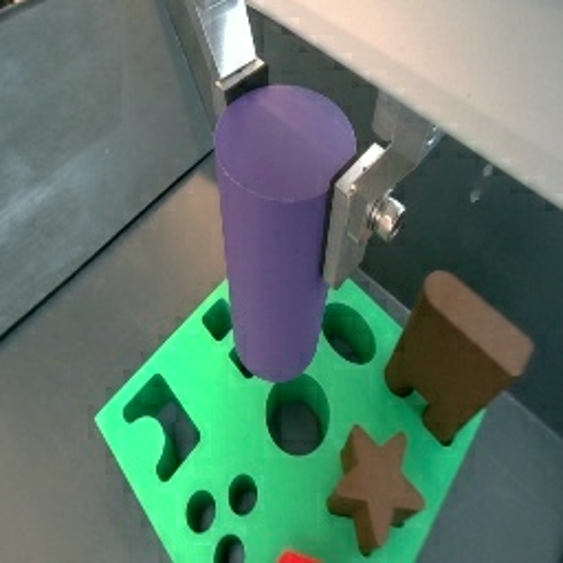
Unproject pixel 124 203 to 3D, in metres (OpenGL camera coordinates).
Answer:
(-0.189, 0.073, -0.429)

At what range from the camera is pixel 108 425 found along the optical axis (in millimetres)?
278

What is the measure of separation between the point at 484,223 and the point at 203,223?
308 millimetres

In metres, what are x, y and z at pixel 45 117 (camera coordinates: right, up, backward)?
(-0.263, 0.140, -0.388)

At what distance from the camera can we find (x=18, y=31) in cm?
37.8

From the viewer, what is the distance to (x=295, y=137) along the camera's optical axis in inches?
4.99

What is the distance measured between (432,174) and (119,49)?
0.389 m

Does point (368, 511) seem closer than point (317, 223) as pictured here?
No

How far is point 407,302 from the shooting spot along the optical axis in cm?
37.8

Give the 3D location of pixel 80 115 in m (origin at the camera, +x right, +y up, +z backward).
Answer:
(-0.233, 0.149, -0.406)

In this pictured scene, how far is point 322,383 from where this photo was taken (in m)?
0.293

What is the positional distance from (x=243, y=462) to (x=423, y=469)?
5.47 inches

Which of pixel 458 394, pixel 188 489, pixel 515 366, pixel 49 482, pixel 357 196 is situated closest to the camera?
pixel 357 196

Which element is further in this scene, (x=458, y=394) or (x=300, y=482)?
(x=300, y=482)

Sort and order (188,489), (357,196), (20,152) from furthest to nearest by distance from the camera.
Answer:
(20,152)
(188,489)
(357,196)

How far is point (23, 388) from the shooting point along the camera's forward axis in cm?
34.3

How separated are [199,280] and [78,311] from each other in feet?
0.446

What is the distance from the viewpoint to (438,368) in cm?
23.1

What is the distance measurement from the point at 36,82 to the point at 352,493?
45.1 cm

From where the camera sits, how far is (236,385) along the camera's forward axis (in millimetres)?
292

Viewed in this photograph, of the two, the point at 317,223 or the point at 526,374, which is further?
the point at 526,374

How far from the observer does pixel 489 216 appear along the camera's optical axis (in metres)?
0.291

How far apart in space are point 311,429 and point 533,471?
0.202m
